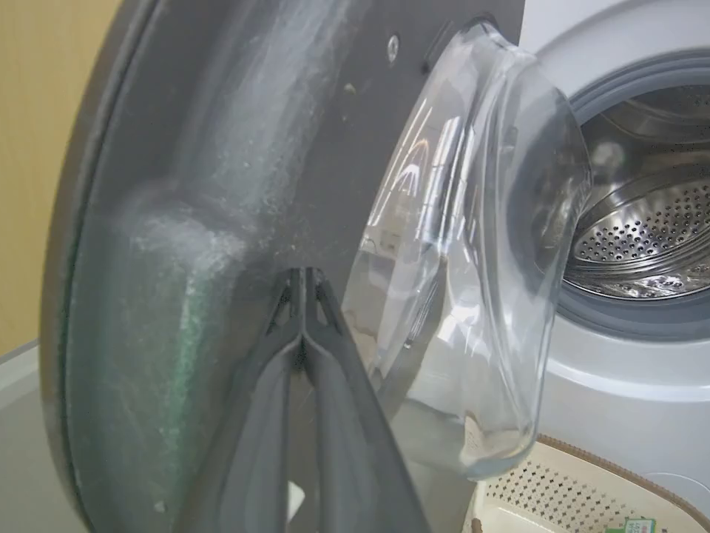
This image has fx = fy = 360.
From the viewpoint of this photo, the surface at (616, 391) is 0.53 metres away.
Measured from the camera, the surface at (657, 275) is 0.50 metres away.
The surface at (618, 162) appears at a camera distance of 0.46 metres.
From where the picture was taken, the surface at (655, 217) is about 0.48 metres away.
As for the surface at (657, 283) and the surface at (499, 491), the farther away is the surface at (499, 491).
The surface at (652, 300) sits 0.50 metres from the camera.
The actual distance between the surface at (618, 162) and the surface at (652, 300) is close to 0.19 metres.
